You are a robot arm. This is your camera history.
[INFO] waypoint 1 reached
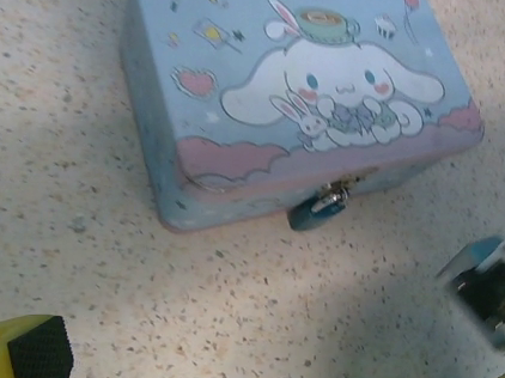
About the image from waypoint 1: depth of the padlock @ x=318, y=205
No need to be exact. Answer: Roughly 25 centimetres from the viewpoint.
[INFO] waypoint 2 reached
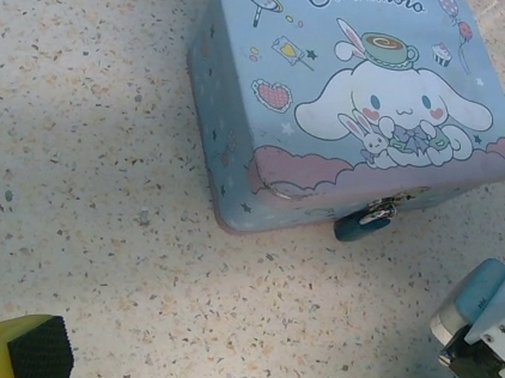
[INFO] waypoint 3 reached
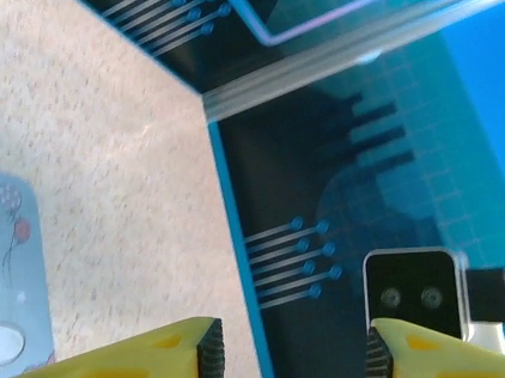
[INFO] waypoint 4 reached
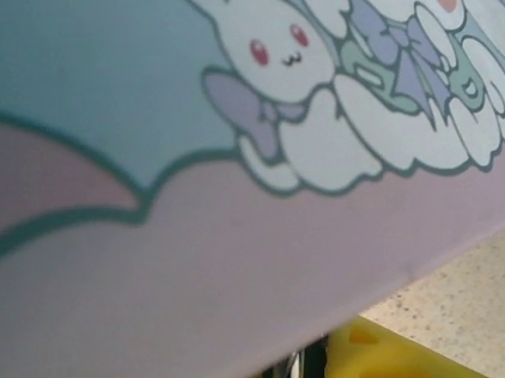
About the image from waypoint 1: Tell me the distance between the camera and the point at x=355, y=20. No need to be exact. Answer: It's about 24 centimetres away.
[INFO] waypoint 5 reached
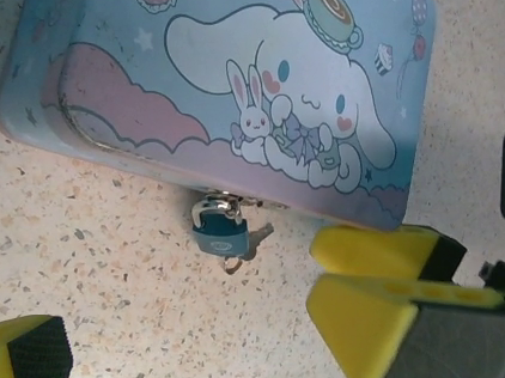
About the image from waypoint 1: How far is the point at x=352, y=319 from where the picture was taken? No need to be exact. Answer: 27 centimetres from the camera.
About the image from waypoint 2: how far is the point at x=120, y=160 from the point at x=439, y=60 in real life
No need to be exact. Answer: Approximately 19 centimetres.
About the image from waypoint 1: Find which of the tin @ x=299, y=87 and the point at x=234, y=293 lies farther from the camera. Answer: The point at x=234, y=293, I'd say.
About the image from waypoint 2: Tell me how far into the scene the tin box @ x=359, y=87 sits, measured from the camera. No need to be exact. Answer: The depth is 23 centimetres.
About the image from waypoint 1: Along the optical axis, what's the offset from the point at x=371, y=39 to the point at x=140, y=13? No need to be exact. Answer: Around -4 centimetres, I think.
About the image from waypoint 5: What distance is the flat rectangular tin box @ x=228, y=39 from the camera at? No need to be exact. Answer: Roughly 15 centimetres.
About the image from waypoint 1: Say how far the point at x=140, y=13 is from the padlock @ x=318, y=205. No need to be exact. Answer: Approximately 13 centimetres.
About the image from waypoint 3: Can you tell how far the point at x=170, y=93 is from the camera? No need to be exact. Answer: 70 centimetres.
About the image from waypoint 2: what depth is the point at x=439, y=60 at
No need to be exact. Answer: Depth: 26 centimetres.
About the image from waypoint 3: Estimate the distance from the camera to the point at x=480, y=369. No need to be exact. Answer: I'd say 7 centimetres.
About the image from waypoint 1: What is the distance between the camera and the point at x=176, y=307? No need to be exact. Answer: It's about 24 centimetres away.
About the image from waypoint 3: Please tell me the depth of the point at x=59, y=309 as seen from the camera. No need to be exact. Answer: 38 centimetres, roughly.
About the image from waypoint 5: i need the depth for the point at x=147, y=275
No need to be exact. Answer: About 22 centimetres.
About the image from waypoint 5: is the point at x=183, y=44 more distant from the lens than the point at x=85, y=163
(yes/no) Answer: No
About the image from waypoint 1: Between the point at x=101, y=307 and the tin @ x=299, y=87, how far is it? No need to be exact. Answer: Around 14 centimetres, point to point.
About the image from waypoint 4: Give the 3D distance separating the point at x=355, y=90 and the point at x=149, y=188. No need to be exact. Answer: Roughly 4 centimetres in a straight line.
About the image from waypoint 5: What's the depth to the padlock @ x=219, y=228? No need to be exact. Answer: Close to 22 centimetres.
